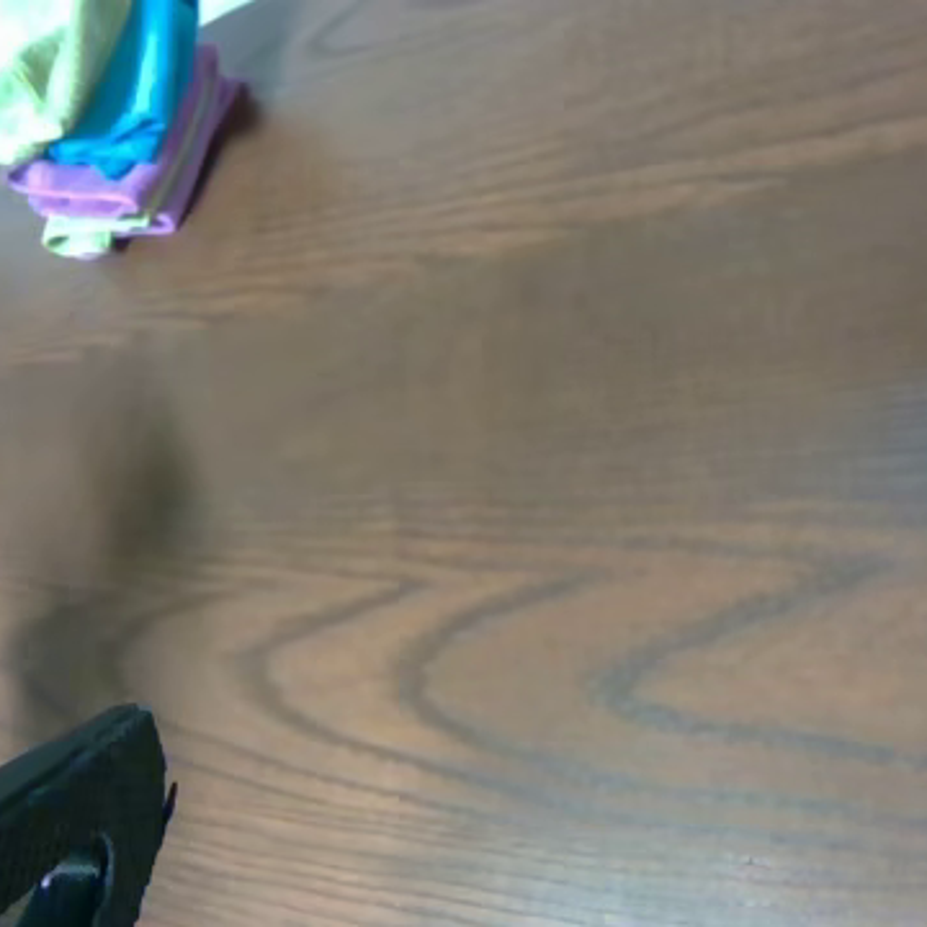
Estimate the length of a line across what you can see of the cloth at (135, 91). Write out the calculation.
Real size ≈ 5.0 cm
Opposite edges: (104, 73), (173, 113)
Size in pixels = √((173 - 104)² + (113 - 73)²) = 80 px
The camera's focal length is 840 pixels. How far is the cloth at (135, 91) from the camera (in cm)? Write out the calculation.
Depth = focal length × real size / size in pixels = 840 × 5.0 / 80 = 52.5 cm
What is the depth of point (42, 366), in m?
0.62
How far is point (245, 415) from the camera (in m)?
0.48
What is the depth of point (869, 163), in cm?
35.4
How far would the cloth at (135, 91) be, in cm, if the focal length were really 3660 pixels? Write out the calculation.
Depth = focal length × real size / size in pixels = 3660 × 5.0 / 80 = 228.8 cm
